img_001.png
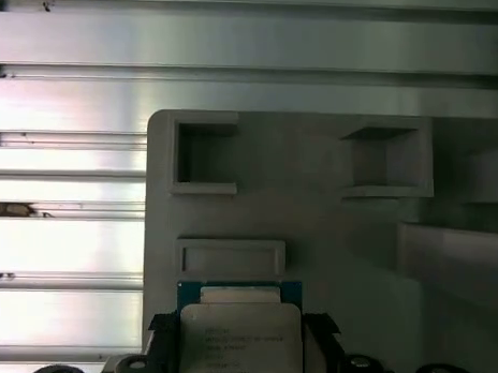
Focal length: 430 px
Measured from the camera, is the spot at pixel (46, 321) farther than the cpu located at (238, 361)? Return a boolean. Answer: true
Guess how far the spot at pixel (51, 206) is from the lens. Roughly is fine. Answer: 23 centimetres
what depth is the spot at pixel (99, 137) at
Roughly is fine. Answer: 24 centimetres
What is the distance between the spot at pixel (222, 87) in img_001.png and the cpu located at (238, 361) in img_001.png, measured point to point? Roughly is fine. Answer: 15 centimetres
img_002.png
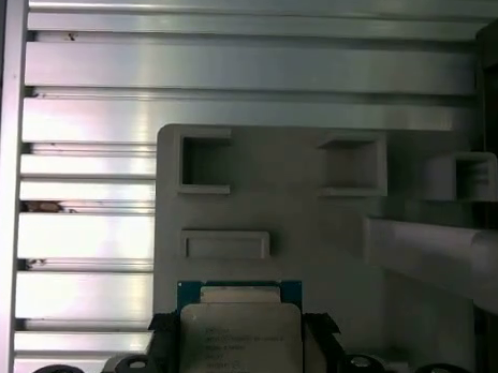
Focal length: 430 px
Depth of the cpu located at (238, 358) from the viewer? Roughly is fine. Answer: 14 centimetres
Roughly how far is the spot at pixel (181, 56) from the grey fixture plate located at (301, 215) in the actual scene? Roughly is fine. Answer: 14 centimetres
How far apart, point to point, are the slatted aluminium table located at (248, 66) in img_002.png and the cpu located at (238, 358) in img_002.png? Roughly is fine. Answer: 21 centimetres
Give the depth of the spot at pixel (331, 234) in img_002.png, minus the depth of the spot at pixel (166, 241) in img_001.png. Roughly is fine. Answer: 6 centimetres
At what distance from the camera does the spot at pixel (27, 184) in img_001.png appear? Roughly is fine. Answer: 23 centimetres
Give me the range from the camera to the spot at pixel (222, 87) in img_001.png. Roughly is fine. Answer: 24 centimetres
